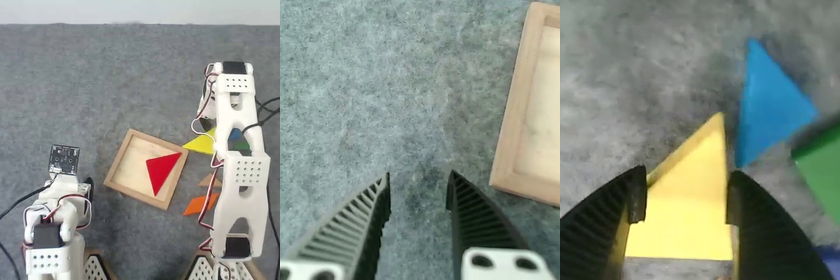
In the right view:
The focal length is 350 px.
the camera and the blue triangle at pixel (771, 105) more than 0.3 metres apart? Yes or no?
no

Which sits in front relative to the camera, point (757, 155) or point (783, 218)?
point (783, 218)

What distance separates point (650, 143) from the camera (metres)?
0.13 metres

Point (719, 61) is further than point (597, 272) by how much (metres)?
0.03 metres

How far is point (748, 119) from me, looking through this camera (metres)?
0.12 metres

